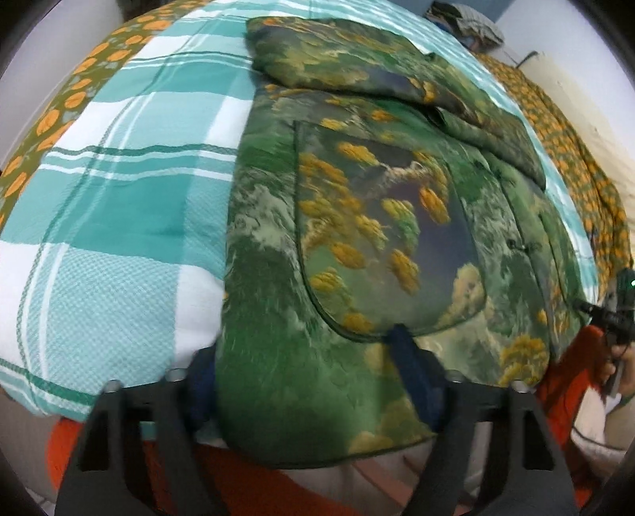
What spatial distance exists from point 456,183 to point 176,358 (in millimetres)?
234

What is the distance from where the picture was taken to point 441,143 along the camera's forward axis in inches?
7.85

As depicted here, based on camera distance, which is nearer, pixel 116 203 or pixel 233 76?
pixel 116 203

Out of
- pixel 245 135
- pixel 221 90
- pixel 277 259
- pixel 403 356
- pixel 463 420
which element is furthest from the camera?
pixel 221 90

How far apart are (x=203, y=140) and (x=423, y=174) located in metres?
0.169

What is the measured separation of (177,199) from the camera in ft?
0.439

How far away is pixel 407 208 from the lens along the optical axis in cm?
14.8

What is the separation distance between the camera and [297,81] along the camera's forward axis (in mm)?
174

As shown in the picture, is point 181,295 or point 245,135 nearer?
point 181,295

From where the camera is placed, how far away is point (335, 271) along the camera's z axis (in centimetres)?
11.9

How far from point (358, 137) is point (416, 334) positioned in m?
0.139

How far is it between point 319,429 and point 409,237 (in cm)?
11.5

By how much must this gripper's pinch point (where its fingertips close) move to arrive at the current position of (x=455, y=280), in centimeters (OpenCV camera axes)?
(8.9, -2.4, 0.8)

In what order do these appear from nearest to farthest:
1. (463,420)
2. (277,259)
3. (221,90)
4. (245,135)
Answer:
(463,420)
(277,259)
(245,135)
(221,90)

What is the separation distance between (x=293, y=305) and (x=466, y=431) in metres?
0.083

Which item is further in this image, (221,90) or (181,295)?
(221,90)

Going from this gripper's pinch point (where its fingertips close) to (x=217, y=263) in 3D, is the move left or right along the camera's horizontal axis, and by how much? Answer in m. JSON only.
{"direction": "left", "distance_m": 0.051}

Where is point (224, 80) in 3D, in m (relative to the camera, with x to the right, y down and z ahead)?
(-0.090, -0.182, 0.180)

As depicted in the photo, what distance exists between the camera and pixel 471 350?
124mm

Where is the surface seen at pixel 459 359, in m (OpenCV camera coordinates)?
(0.085, 0.056, 0.119)

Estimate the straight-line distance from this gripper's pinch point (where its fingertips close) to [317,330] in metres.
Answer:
0.026

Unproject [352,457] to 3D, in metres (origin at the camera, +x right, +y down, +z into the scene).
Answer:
(0.017, 0.087, 0.085)

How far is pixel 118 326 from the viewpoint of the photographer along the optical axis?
91mm

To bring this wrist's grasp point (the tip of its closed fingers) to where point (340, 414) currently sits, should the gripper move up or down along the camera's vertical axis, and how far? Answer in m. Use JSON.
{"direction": "down", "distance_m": 0.030}

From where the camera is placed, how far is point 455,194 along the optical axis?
0.172 meters

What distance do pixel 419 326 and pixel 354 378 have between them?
0.152 feet

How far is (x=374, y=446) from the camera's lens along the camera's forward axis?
88 millimetres
